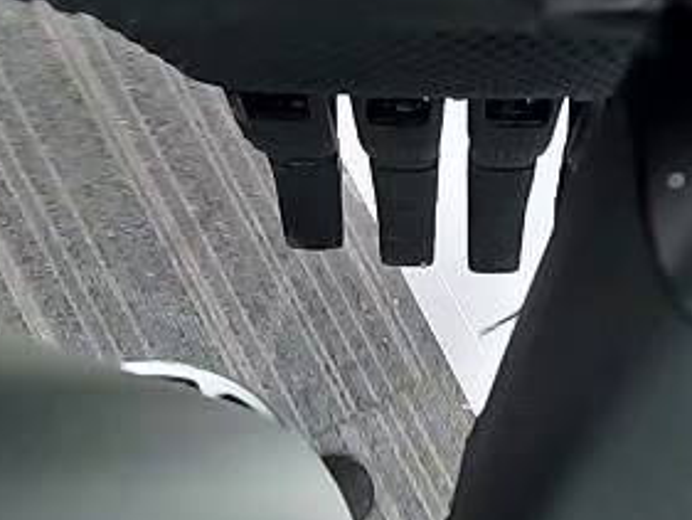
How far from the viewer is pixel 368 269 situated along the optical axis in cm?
66.0

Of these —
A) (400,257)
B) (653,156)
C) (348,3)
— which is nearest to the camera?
(653,156)

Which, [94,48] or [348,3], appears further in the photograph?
[94,48]

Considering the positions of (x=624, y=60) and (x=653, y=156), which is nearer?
(x=653, y=156)

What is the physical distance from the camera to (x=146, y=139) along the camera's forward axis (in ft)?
2.187

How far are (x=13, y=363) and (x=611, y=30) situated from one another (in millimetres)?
62

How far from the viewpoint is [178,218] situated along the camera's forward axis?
2.141 feet

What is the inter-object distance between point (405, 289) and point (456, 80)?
58.5 cm

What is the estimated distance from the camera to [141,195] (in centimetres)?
65.4

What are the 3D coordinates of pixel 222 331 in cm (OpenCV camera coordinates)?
(-9.9, 6.0, 63.2)

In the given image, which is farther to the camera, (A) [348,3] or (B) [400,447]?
(B) [400,447]

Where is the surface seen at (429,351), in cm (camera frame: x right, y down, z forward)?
(7.6, 8.1, 64.6)

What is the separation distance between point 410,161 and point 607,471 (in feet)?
0.312

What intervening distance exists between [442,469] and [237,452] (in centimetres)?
56.9

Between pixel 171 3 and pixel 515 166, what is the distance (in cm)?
7.3

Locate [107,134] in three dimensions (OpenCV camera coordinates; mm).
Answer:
(-193, -103, 663)

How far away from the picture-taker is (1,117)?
65.8cm

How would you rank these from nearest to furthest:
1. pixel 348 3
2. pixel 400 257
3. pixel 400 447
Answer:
pixel 348 3 < pixel 400 257 < pixel 400 447

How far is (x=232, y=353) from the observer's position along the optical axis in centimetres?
62.8

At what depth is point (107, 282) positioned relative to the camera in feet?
2.079

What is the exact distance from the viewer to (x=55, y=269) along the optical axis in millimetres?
632

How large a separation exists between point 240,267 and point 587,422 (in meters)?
0.611

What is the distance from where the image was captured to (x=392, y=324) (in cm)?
64.9
